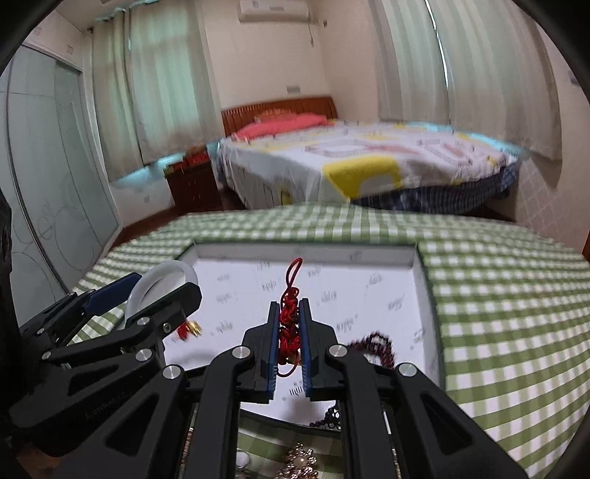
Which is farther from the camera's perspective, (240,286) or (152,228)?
(152,228)

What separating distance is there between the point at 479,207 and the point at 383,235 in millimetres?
930

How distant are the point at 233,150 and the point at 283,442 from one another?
63.25 inches

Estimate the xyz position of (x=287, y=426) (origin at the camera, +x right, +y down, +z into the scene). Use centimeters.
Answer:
(0.0, 11.8, 12.0)

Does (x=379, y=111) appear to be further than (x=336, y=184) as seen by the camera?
Yes

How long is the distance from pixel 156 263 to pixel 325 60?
304.9 cm

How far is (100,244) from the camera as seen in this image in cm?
154.9

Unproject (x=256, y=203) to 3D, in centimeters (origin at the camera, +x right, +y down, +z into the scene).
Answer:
(-15.2, -24.7, 110.3)

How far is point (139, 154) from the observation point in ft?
5.803

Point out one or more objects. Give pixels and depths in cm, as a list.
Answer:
- red knotted tassel (290, 313): 11.4 cm

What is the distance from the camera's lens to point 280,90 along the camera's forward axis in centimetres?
213.4

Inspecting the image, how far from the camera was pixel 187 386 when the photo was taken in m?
0.062

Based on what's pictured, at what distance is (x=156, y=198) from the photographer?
2.149 meters

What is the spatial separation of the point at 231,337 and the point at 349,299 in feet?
0.433

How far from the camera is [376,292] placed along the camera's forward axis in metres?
0.234

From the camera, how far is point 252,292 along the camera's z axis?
27.3 cm

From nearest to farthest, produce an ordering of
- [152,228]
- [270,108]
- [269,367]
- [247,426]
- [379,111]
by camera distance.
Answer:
[269,367], [247,426], [379,111], [152,228], [270,108]

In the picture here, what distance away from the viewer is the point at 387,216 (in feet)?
1.365
